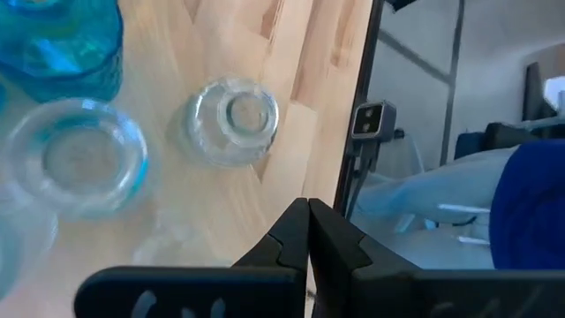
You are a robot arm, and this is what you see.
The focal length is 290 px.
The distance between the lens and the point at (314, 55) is 1.2 feet.
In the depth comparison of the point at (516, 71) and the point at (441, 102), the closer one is the point at (441, 102).
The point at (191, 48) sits 0.8 feet from the camera.
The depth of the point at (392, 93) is 5.5 feet.
